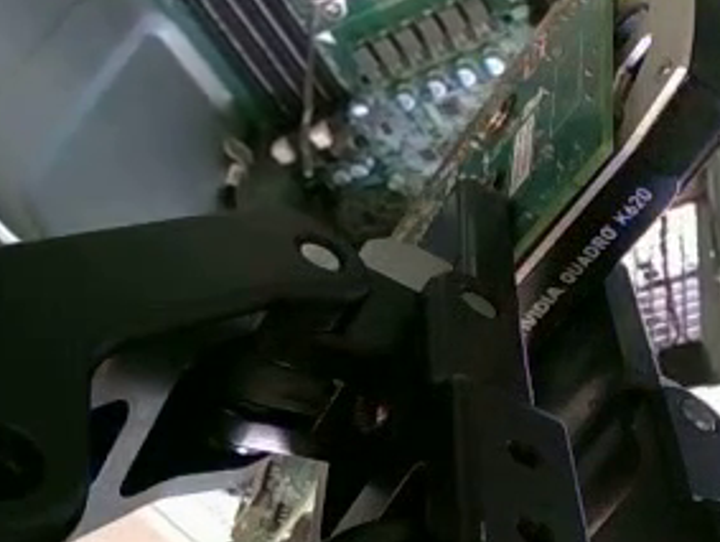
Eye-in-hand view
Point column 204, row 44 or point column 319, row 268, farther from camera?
point column 204, row 44
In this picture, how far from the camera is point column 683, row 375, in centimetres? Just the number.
30.2
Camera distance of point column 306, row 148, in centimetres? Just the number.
43.9
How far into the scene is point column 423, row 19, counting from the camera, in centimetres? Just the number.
38.8
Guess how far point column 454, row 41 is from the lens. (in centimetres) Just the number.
39.7
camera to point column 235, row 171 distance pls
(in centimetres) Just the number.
42.9
